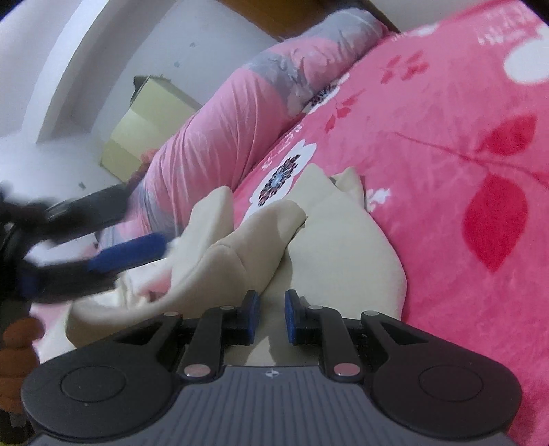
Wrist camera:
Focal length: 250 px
Which one is closer up, pixel (171, 214) or pixel (168, 30)?
pixel (171, 214)
Could you work out the distance between pixel (337, 50) and pixel (171, 214)? In cm, please. No need to be exact. Just the number.
83
Ranking pixel (454, 278) and pixel (109, 182) by distance from the camera, which comes out farther?
pixel (109, 182)
Which of pixel (337, 50) and pixel (368, 293) is at the front, depth-wise?
pixel (368, 293)
From this vantage point, how far off is pixel (209, 71)? In cm, please. No need to be exact. Just the number.
224
If you stretched a string from pixel (454, 278) straight to pixel (368, 293), how long would it be? In cm, please. No need to be exact. Just the number.
5
